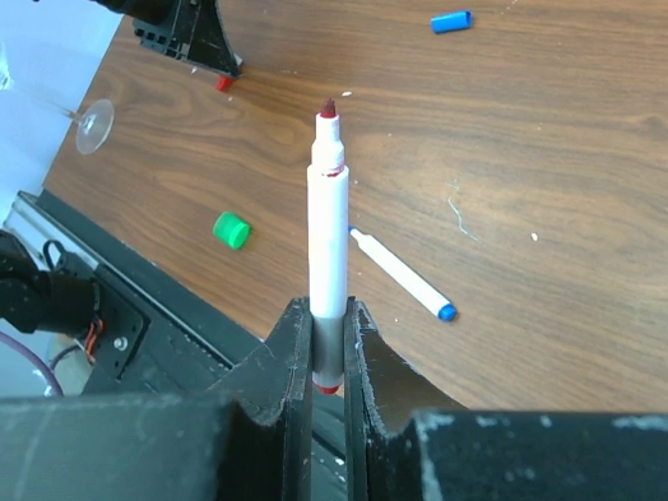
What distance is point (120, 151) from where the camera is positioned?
62.7cm

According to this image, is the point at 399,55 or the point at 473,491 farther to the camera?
the point at 399,55

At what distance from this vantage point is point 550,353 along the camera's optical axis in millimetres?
306

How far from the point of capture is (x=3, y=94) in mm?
677

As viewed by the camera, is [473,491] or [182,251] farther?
[182,251]

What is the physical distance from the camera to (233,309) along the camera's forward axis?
0.455 metres

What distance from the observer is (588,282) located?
0.304 metres

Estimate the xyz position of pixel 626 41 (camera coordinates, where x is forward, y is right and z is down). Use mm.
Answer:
(327, 193, -138)

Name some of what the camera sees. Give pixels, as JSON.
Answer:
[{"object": "clear stemmed glass", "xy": [94, 128]}]

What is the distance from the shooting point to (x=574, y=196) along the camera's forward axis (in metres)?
0.321

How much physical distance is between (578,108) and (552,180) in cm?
5.2

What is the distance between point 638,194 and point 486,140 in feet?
0.350

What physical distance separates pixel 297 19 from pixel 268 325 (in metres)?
0.311

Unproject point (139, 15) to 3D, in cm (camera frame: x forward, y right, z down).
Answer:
(43.4, -17.0, -20.5)

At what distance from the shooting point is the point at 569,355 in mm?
300

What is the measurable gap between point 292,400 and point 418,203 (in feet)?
1.037

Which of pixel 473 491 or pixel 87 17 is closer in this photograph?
pixel 473 491

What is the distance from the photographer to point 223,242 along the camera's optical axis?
483 millimetres
